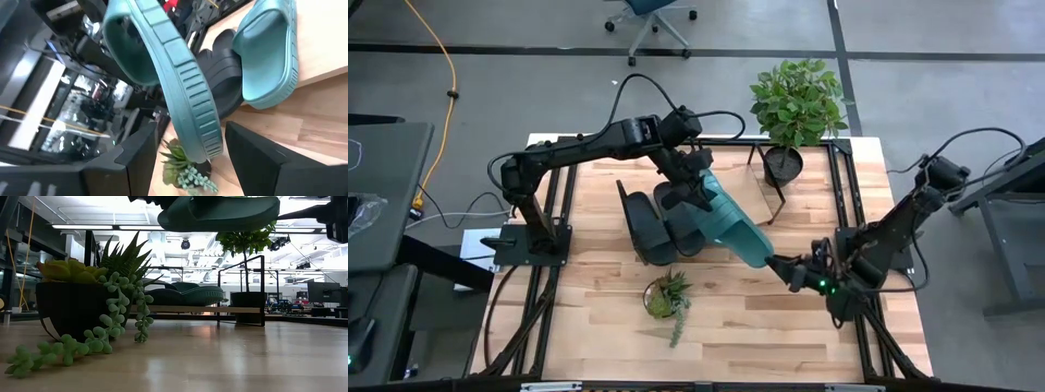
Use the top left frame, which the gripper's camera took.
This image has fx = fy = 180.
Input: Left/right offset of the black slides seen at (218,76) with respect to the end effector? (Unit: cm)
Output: 6.8cm right
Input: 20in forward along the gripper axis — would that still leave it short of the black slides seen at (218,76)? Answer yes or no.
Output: no
